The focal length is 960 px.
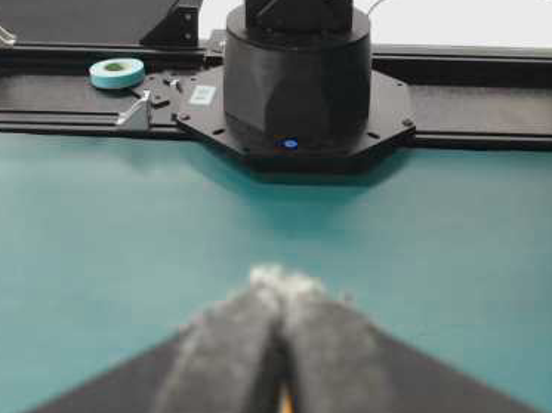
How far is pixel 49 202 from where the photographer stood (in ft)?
2.008

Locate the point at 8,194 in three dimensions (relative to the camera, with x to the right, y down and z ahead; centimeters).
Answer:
(-17.1, -0.7, 62.0)

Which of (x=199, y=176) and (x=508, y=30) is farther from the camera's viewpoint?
(x=508, y=30)

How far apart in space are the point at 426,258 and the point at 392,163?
0.384 feet

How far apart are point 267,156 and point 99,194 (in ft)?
0.362

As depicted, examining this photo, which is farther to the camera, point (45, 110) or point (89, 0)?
point (89, 0)

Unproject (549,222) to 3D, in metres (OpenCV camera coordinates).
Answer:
(0.170, 0.010, 0.596)

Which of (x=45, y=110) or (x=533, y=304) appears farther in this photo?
(x=45, y=110)

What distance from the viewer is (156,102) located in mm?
694

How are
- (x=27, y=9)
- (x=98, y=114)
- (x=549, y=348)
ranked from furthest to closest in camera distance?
1. (x=27, y=9)
2. (x=98, y=114)
3. (x=549, y=348)

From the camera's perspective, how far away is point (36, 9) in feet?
3.819

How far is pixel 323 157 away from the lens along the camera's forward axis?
0.609 m

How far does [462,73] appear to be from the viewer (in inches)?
28.93

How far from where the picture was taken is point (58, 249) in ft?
1.852

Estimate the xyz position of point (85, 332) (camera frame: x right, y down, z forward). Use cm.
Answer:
(-9.8, 6.5, 49.5)

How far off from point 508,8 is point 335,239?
1.391ft

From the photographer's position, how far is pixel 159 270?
1.789 feet

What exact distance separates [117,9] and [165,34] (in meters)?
0.446

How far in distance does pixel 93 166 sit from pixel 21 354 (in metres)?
0.198

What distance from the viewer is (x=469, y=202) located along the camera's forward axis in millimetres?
617

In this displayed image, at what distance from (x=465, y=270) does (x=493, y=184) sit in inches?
4.21

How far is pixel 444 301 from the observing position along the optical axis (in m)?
0.523

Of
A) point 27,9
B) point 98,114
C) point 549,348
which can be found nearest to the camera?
point 549,348
